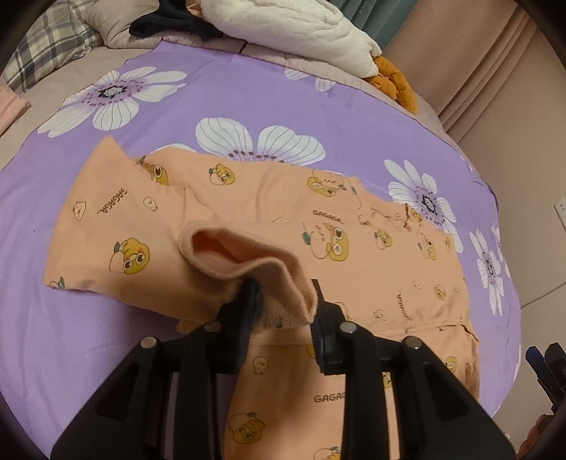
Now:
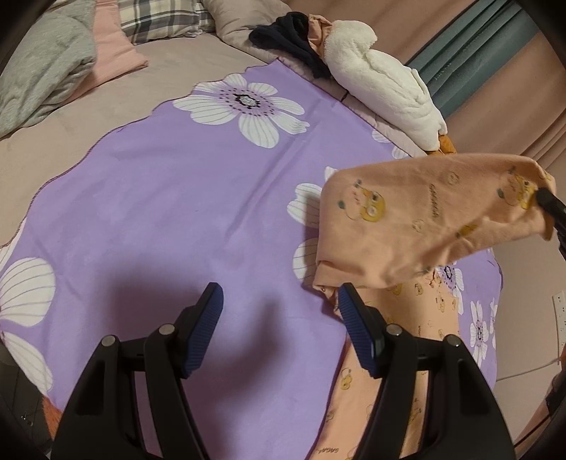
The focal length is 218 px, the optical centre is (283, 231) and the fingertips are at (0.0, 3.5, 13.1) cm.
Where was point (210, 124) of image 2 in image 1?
[64, 133]
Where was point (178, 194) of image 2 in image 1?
[22, 220]
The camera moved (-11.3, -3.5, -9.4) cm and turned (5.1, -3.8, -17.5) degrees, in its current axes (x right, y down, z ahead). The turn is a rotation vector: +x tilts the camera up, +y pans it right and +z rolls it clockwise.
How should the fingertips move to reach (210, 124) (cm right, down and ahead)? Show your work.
Match in image 1: (64, 133)
Lens distortion: too large to triangulate
Depth ~ 26.0 cm
Right of the camera ~ -10.0 cm
Down from the camera ~ -14.7 cm
Offset = (right, down, depth) - fingertips = (-10.0, -14.7, 26.0) - (0.0, 3.5, 13.1) = (-10.0, -18.2, 12.9) cm
Between the fingers? no
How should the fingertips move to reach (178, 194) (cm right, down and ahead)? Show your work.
Match in image 1: (22, 220)
Lens distortion: too large to triangulate
Depth ~ 19.2 cm
Right of the camera ~ -10.2 cm
Down from the camera ~ -3.7 cm
Offset = (right, down, depth) - fingertips = (-10.2, -3.7, 19.2) - (0.0, 3.5, 13.1) = (-10.2, -7.2, 6.1) cm
Between the fingers? no
